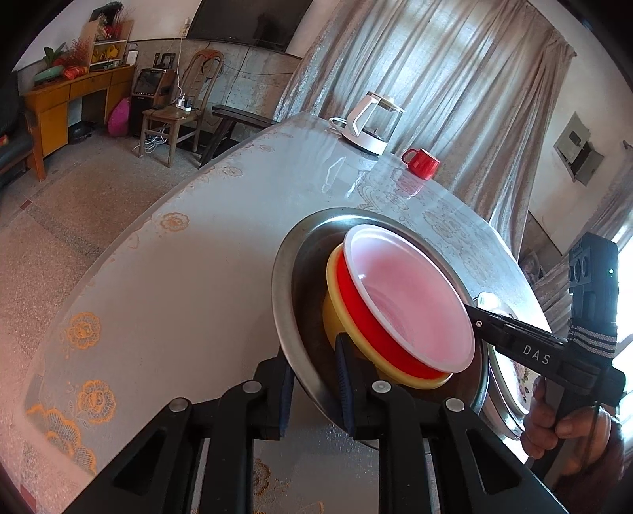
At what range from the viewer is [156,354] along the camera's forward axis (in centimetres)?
11.5

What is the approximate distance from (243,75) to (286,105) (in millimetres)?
503

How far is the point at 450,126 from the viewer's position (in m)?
1.365

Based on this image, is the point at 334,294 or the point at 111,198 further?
the point at 111,198

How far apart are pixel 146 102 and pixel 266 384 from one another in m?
2.511

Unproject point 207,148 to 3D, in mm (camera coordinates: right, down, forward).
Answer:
(-842, -1020, 1601)

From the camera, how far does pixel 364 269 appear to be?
0.594 ft

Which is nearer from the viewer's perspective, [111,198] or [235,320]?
[235,320]

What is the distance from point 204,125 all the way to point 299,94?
864 mm

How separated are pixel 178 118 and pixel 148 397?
193.5 cm

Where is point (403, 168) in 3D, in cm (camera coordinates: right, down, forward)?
(27.8, -33.6, 66.8)

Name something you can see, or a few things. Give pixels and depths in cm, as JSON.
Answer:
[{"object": "red bowl", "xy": [372, 322], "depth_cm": 11.1}, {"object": "wide metal plate", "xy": [288, 276], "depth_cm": 13.1}, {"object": "table", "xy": [190, 276], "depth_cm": 15.8}, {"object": "yellow bowl", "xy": [336, 312], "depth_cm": 11.8}]

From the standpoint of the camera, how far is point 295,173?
327mm

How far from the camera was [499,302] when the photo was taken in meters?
0.268

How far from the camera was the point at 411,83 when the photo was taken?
4.009 ft

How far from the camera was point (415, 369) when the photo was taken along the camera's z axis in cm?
10.9

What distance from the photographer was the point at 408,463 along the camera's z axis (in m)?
0.044

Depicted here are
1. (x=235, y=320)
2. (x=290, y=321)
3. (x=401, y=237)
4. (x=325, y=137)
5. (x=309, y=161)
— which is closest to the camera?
(x=290, y=321)
